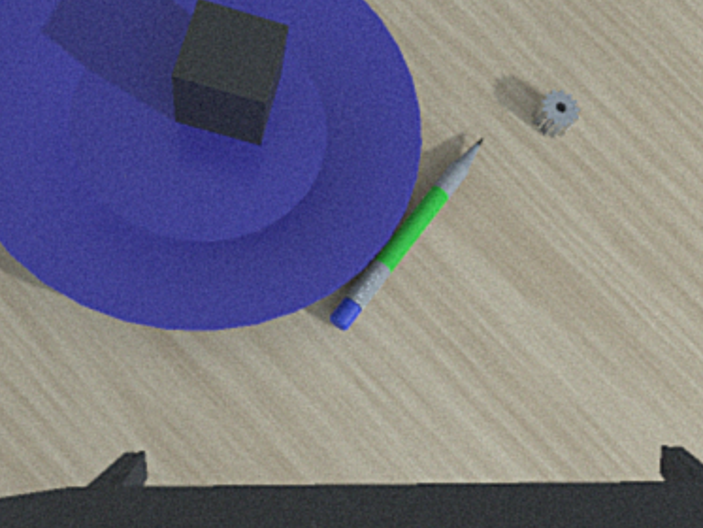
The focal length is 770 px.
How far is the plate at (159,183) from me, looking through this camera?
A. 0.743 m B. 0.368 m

B

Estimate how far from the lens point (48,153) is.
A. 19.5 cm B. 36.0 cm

B

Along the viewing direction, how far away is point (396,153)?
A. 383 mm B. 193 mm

A

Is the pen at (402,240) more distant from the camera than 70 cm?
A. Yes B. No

B

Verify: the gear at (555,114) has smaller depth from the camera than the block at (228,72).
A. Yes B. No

B

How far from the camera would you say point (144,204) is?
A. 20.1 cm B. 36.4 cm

B

